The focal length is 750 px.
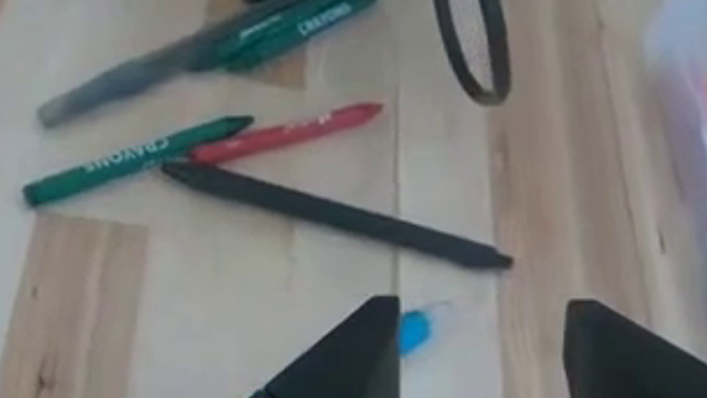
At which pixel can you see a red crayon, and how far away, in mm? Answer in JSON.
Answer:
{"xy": [289, 130], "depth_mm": 308}

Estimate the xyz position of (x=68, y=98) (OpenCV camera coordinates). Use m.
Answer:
(-0.105, -0.037, 0.288)

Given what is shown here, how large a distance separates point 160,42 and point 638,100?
0.808 feet

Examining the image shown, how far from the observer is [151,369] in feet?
0.836

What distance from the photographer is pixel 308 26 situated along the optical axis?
1.106 ft

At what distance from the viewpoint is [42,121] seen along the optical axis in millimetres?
282

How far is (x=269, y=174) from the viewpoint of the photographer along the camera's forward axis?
0.302 meters

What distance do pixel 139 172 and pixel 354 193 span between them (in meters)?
0.084

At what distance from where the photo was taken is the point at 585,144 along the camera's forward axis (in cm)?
36.6

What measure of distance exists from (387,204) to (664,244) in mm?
143

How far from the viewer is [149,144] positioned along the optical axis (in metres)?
0.286

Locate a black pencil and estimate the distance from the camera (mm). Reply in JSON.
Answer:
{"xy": [333, 211], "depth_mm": 297}

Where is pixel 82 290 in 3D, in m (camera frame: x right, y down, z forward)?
(-0.090, 0.031, 0.260)

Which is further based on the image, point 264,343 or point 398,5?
point 398,5

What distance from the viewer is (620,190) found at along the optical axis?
1.178ft

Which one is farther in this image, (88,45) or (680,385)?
(88,45)

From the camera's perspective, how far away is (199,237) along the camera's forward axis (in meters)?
0.281

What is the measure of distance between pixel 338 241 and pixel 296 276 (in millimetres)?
23

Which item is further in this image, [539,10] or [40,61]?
[539,10]
